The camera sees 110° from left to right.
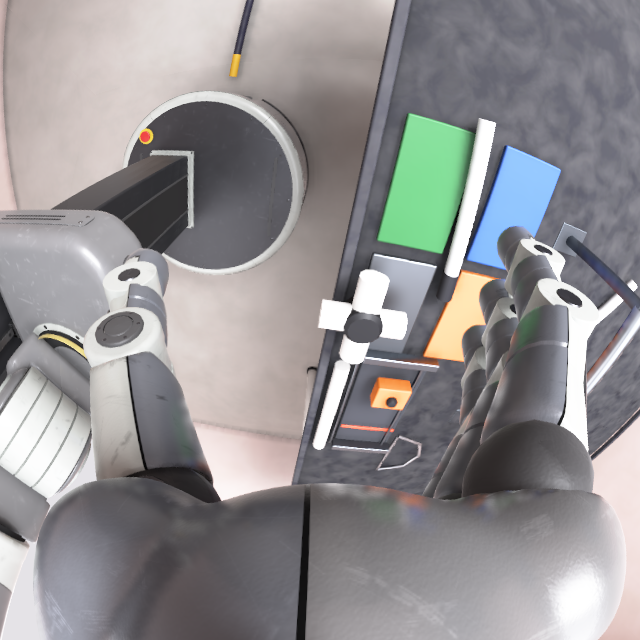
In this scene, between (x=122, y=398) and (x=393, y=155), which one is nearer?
(x=122, y=398)

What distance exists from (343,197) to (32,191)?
1475mm

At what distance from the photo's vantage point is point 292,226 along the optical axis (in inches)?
37.91

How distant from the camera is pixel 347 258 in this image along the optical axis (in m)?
0.456

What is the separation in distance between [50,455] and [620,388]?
1192 mm

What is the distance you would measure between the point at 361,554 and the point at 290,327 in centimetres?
151.8

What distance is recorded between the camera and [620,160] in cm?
32.7

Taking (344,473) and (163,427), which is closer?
(163,427)

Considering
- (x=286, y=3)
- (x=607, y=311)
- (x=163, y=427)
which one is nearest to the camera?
(x=163, y=427)

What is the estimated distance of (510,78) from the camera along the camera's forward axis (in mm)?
295

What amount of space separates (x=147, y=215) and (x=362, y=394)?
615 mm

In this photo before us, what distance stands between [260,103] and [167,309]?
3.497 feet

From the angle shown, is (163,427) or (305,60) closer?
(163,427)

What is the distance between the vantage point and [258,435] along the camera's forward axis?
83.08 inches

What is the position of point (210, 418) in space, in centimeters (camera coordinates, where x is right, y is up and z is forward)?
(-72.2, -64.9, 205.1)

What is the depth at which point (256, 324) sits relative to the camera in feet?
5.035

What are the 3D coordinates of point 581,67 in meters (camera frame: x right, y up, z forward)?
(0.357, 0.345, 0.258)

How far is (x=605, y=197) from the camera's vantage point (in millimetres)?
370

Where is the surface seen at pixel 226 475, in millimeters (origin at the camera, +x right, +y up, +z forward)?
(-574, -955, 1839)

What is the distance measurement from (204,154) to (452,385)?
867 millimetres

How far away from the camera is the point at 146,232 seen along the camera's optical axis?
67.7 centimetres

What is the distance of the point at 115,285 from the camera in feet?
0.394

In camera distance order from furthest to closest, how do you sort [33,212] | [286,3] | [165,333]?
[286,3] > [33,212] > [165,333]
